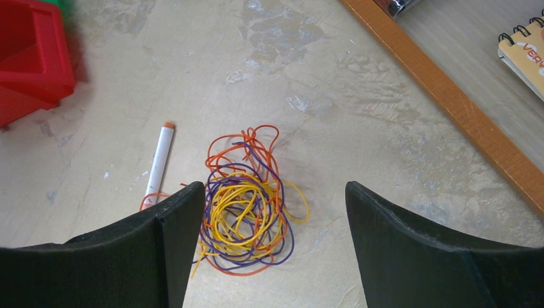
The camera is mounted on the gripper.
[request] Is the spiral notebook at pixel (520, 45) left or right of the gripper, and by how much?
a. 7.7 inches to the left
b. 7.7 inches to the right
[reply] b.
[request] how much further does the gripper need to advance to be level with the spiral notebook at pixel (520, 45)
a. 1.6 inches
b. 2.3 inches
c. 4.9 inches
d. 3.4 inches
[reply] c.
